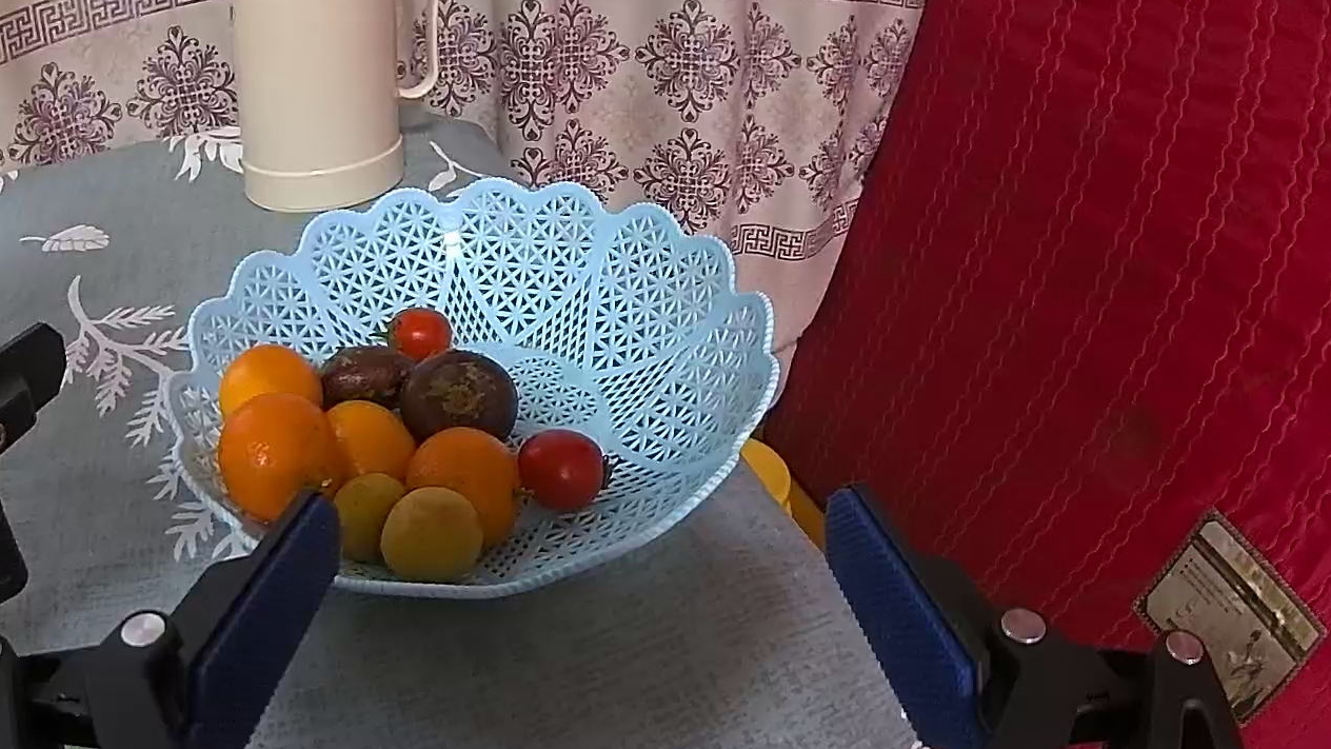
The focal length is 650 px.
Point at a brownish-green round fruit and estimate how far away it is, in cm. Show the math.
Pixel: (451, 389)
Opposite edges: (401, 396), (516, 394)
Size in the image = √((516 − 401)² + (396 − 394)²) = 115 px
Real size ≈ 4.2 cm
Distance = focal length × real size / size in the image = 650 × 4.2 / 115 = 23.7 cm
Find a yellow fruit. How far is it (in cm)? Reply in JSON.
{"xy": [433, 536], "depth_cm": 15.8}
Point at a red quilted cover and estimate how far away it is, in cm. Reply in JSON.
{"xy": [1129, 289], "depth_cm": 59.0}
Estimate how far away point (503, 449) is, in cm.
19.9
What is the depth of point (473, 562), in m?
0.162
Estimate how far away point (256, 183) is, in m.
0.415
